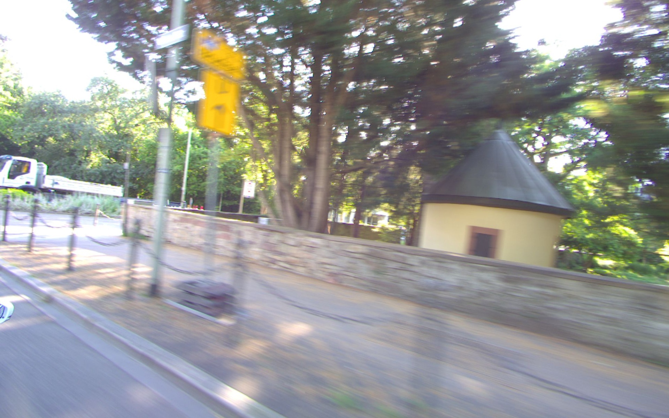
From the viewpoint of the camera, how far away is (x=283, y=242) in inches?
299

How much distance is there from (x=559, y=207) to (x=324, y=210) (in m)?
6.08

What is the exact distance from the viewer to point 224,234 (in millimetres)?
8707

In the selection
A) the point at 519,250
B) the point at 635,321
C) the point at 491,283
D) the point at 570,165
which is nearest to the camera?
the point at 635,321

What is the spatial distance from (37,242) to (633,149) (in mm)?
12456

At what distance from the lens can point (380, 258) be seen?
20.6ft

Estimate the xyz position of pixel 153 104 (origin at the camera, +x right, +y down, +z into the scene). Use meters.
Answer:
(-2.45, -1.47, 4.61)

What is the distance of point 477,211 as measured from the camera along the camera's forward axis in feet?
30.6

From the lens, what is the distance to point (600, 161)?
13.3 meters

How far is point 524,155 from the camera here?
1020cm

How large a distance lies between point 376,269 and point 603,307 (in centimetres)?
328

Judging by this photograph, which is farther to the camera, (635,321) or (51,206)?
(51,206)

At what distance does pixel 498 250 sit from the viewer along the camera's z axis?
29.8 feet

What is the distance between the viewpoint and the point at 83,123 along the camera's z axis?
1201 inches

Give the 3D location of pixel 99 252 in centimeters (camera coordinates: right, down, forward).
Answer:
(-536, 74, 778)

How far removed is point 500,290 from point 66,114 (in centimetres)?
3703

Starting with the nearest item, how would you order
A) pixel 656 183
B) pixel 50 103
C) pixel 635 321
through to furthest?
pixel 635 321, pixel 656 183, pixel 50 103

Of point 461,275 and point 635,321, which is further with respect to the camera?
point 461,275

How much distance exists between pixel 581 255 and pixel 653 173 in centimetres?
3818

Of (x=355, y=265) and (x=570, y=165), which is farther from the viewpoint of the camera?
(x=570, y=165)

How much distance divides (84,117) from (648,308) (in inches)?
1679

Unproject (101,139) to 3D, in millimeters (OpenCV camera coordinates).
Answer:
(-20860, -6774, 30536)

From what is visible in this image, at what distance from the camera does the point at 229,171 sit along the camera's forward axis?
33.0m
